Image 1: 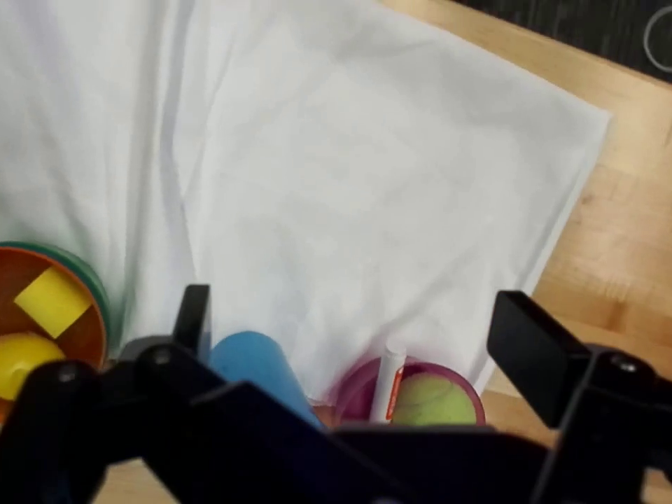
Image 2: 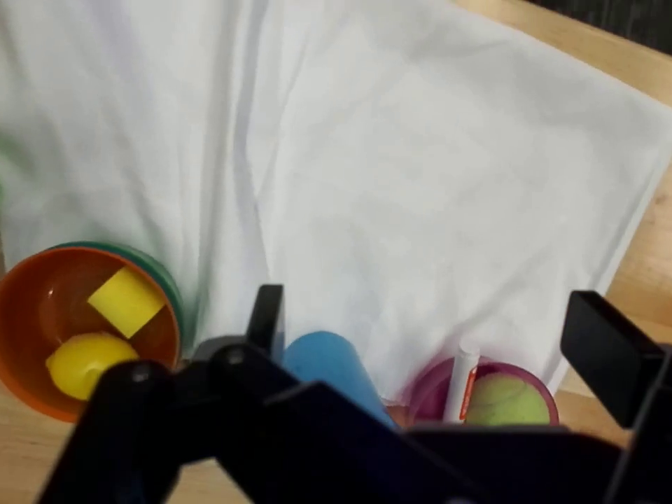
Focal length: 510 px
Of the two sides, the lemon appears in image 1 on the left.
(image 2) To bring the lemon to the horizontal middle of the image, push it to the right.
